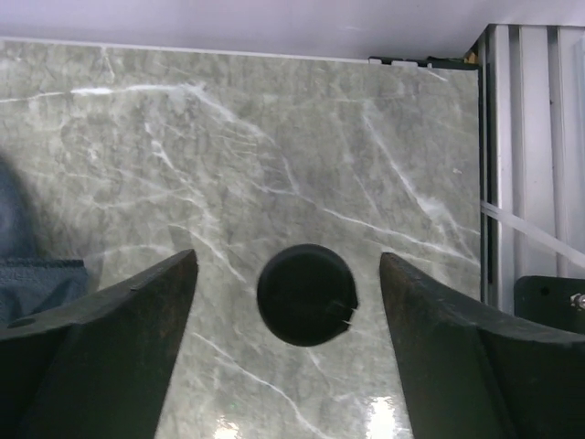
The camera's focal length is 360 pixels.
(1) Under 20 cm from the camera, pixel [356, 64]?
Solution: No
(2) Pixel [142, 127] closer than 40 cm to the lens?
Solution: Yes
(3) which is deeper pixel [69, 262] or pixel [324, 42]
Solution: pixel [324, 42]
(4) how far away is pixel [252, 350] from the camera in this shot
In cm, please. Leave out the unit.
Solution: 23.9
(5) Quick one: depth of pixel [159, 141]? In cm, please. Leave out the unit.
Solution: 26.6
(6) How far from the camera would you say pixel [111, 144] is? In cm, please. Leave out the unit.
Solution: 26.6
